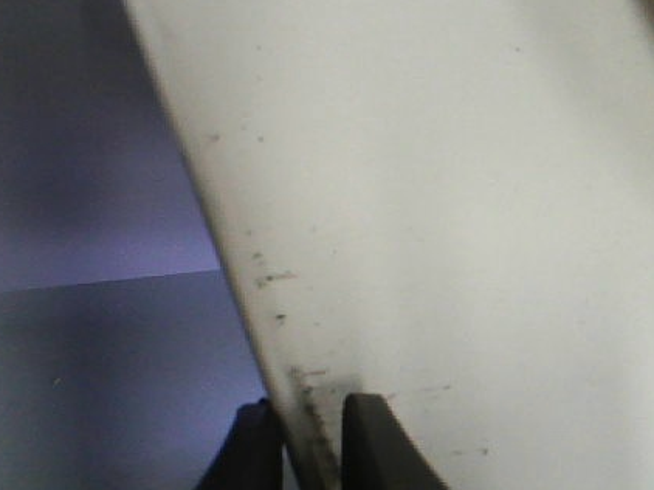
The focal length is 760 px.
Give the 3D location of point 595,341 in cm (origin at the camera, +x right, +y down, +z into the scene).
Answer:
(5.2, 1.9, 14.9)

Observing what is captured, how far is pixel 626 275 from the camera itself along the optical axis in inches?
6.02

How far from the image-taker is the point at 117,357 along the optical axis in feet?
3.153

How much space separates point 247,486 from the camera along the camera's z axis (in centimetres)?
8.7

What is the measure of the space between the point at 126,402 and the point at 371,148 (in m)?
0.889

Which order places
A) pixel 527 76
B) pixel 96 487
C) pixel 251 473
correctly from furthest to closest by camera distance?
pixel 96 487, pixel 527 76, pixel 251 473

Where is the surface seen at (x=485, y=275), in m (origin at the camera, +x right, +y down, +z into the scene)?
(0.030, 0.006, 0.143)

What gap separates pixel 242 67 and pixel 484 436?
79 millimetres

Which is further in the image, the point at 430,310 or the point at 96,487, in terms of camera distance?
the point at 96,487

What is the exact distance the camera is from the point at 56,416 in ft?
3.094

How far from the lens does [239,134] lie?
131mm

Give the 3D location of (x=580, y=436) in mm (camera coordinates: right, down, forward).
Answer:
(48, 36, 145)

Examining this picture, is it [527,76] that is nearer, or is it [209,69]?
[209,69]

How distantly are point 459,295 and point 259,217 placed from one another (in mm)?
40

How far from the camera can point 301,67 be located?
0.136m

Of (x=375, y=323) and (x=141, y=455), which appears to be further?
(x=141, y=455)

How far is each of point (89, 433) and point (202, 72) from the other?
90.4 cm

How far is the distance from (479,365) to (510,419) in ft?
0.038

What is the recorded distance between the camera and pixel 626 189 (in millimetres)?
155

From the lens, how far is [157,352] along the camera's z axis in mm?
978

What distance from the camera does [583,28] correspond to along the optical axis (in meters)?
0.155

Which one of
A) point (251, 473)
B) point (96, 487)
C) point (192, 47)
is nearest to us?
point (251, 473)

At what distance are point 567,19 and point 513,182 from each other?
0.118 feet
